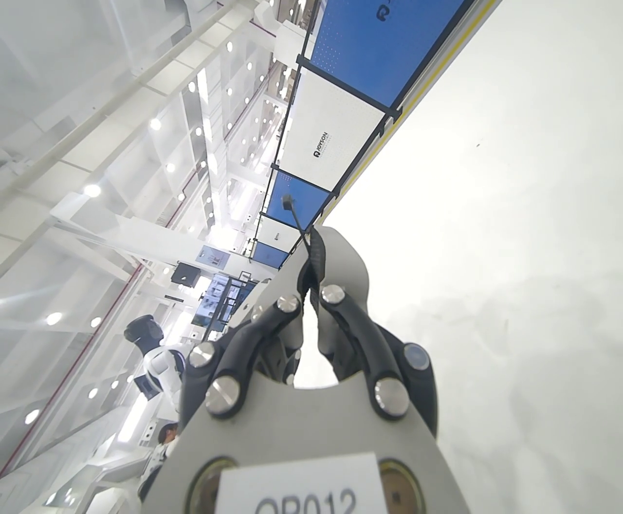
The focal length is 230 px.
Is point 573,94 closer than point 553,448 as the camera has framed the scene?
No

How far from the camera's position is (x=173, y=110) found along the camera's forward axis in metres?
5.37

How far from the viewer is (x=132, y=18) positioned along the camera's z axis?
4302mm

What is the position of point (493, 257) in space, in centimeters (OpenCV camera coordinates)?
(13.6, 0.9, 16.7)

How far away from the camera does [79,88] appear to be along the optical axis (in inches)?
158.29

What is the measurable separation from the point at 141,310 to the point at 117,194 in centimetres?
331.1

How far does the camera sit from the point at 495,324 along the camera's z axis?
14.7cm

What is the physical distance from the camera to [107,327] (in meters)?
5.46

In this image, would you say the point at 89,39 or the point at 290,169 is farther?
the point at 89,39

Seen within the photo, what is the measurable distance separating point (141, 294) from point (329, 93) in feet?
23.27

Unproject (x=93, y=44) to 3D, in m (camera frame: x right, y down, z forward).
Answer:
(-4.083, -3.696, 3.929)

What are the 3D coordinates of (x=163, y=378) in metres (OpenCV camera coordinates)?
(-0.905, 0.796, 1.292)

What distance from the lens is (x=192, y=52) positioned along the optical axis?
5.17 m

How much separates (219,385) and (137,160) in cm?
681.7

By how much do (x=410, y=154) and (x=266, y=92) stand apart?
8.29m

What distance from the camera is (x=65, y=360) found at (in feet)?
16.09

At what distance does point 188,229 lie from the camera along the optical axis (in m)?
6.69

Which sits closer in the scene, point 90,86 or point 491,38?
point 491,38

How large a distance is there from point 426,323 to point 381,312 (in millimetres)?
74

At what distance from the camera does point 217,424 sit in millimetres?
56

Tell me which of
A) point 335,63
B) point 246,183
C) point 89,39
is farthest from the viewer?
point 246,183

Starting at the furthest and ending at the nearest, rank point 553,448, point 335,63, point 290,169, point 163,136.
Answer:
point 163,136
point 290,169
point 335,63
point 553,448

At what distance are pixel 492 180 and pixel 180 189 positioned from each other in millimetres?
7678
